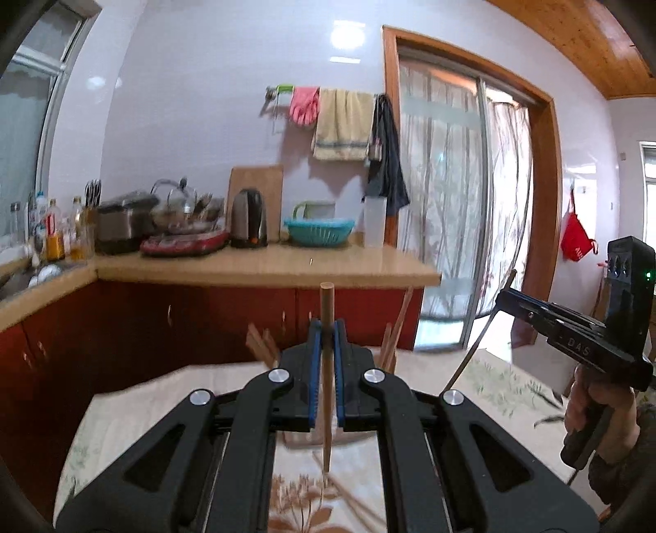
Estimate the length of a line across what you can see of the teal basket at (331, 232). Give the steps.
True span ≈ 23.6 cm
Edge pixels: (288, 232), (350, 232)
Span in pixels = 350 − 288 = 62 px
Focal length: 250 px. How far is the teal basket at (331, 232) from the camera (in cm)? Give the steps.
Depth = focal length × true span / span in pixels = 250 × 23.6 / 62 = 95.2 cm
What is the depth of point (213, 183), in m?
1.092
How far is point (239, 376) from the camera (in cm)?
50.6
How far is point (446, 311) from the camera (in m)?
1.553
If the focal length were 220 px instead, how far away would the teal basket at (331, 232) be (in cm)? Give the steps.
Depth = focal length × true span / span in pixels = 220 × 23.6 / 62 = 83.7 cm
